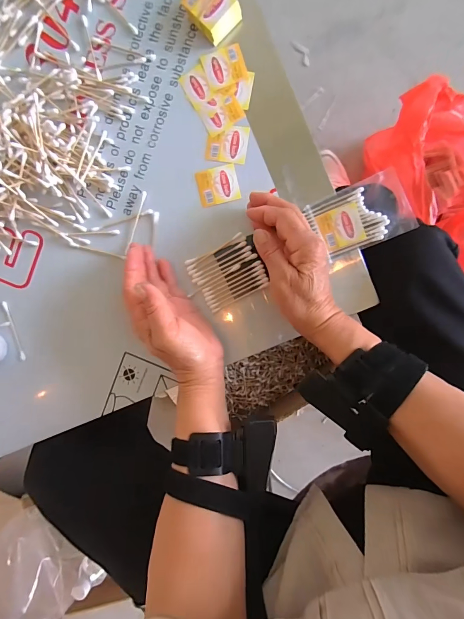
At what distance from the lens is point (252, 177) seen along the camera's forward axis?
362 mm

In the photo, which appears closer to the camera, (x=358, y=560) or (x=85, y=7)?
(x=358, y=560)

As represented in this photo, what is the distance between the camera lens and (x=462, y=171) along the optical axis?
685 mm

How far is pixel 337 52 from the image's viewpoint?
774 millimetres

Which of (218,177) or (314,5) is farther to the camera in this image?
(314,5)

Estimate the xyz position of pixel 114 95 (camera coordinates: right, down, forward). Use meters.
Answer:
(-0.130, -0.237, 0.363)

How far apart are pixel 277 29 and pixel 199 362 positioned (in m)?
0.863

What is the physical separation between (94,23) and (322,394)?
465mm

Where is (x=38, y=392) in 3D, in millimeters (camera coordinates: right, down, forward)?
(-233, 100, 394)

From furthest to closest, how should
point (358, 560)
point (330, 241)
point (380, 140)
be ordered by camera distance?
point (380, 140), point (330, 241), point (358, 560)

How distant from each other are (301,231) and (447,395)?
0.574ft

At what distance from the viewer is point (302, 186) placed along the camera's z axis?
357 mm

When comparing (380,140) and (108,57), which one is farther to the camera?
(380,140)

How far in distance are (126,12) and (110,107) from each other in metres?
0.100

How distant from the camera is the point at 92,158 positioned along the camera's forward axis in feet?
1.196

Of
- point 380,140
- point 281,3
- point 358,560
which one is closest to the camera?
point 358,560

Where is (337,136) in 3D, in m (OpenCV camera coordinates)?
(0.251, -0.413, 0.781)

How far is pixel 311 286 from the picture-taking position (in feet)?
0.947

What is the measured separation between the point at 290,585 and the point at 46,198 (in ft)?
1.493

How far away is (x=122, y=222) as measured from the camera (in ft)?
1.232

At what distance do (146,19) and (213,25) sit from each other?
80mm

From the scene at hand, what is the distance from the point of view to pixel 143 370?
38.5 centimetres

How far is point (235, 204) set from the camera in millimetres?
365
